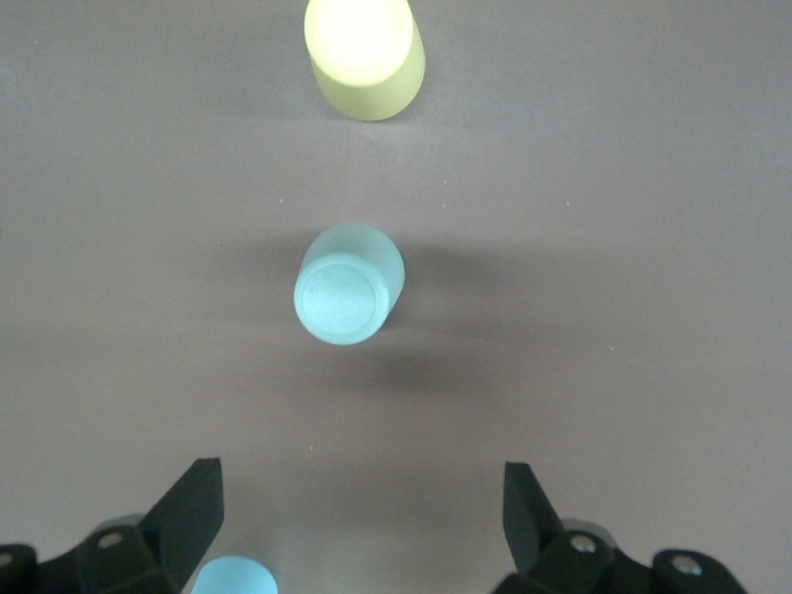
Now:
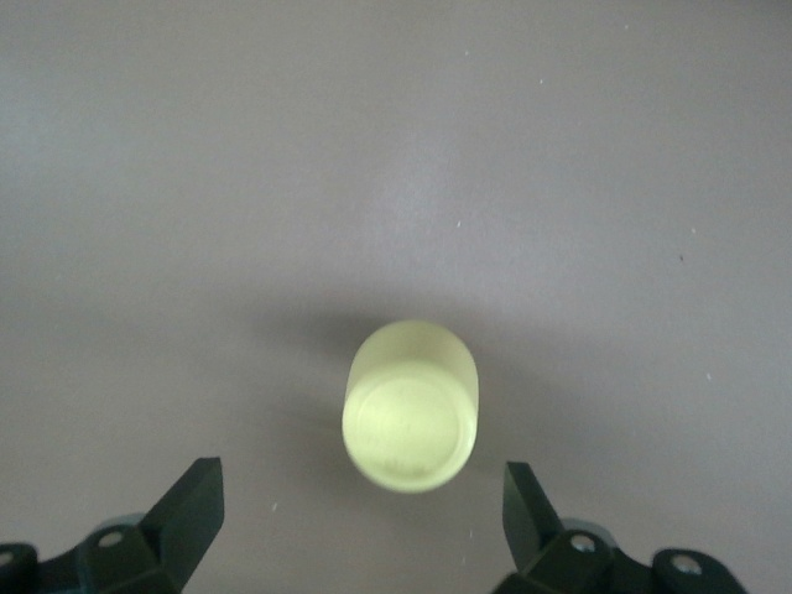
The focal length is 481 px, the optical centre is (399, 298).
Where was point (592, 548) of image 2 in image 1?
on the gripper
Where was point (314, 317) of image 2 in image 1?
[270, 23]
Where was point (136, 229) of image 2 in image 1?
out of view
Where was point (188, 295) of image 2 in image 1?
[157, 31]
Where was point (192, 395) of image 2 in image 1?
[187, 122]
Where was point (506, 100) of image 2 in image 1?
out of view
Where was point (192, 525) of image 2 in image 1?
on the gripper
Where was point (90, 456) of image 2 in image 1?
[120, 198]
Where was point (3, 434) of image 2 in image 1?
[44, 200]
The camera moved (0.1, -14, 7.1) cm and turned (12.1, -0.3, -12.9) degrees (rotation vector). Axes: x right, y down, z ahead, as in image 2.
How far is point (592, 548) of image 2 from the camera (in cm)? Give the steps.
Match in image 1: it moves with the camera, so can't triangulate
Depth ≈ 10.2 cm
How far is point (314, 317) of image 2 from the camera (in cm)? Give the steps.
Match in image 1: (270, 23)
Lens distortion: small
Without the rotation = (270, 23) rotated by (-12.1, 0.3, 12.9) degrees = (332, 126)
Disparity in y = 126 − 317 = -191 px
Pixels from centre = 126 − 298 = -172 px
Depth = (focal length × move down − pixels from centre × move ahead) ÷ disparity = (481 × (-14) − (-172) × 7.1) ÷ (-191) = (-6734 − (-1221.2)) ÷ (-191) = -5512.8 ÷ (-191) = 28.9 cm
